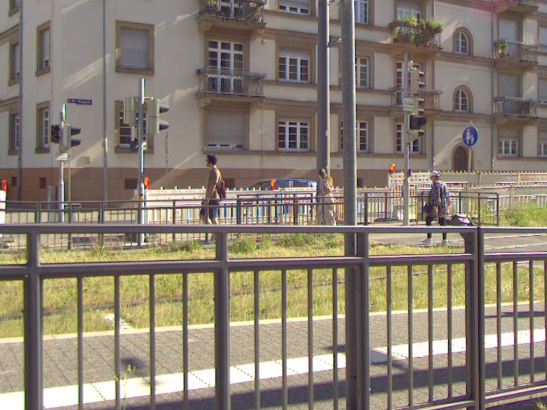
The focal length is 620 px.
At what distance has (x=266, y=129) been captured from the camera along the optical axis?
93.2ft

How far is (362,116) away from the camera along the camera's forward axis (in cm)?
3151

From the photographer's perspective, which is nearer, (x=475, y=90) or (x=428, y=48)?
(x=428, y=48)

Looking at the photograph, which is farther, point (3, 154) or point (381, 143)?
point (381, 143)

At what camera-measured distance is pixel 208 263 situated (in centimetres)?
985

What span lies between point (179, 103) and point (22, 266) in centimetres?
1767

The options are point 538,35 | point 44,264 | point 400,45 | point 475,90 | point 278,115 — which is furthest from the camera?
point 538,35

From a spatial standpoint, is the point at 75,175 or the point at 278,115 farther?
the point at 278,115

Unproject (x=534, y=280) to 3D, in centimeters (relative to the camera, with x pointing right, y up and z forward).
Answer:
(320, -88, 764)

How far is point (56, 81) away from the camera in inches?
933

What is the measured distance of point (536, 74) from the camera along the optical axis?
38324mm

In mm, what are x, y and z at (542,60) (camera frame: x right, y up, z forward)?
(16806, 8650, 38110)

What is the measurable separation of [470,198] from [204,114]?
12414 millimetres

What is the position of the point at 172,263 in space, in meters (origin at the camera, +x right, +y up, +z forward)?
(-1.61, -0.88, 9.88)

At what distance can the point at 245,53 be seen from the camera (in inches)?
1091

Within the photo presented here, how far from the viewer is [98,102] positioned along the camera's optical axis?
24.4 meters

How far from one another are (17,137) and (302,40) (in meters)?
13.9

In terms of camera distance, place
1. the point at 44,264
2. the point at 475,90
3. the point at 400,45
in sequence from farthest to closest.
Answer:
the point at 475,90
the point at 400,45
the point at 44,264

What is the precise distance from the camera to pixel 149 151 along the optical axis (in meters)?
25.6

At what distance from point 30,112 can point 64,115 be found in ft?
10.4

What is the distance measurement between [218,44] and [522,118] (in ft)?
66.0

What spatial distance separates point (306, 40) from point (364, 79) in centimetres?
396

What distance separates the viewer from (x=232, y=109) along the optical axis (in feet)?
91.1
